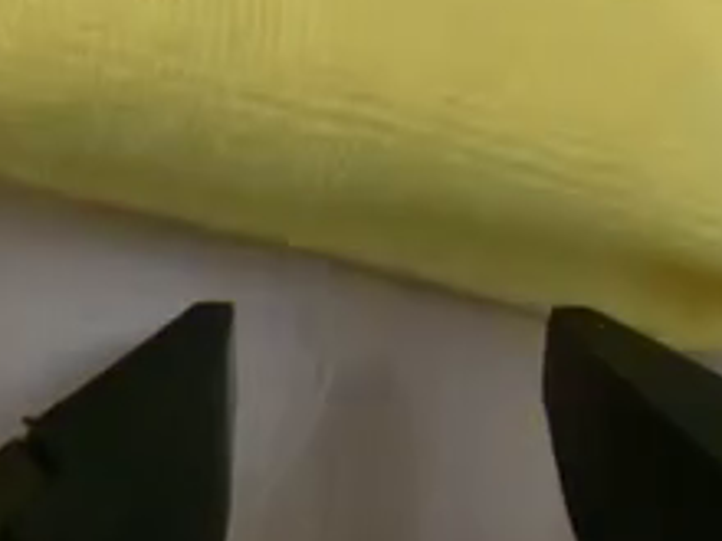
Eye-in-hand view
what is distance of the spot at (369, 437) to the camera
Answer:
roughly 131 millimeters
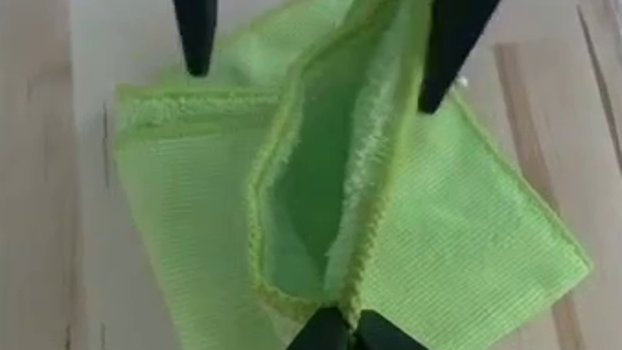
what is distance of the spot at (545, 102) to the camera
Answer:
roughly 260 millimeters
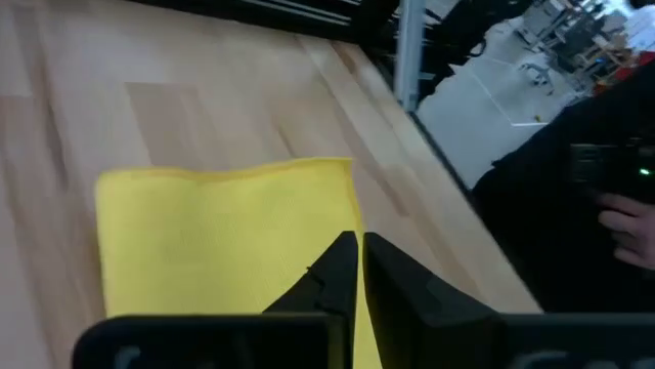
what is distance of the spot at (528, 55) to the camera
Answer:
roughly 3488 millimeters
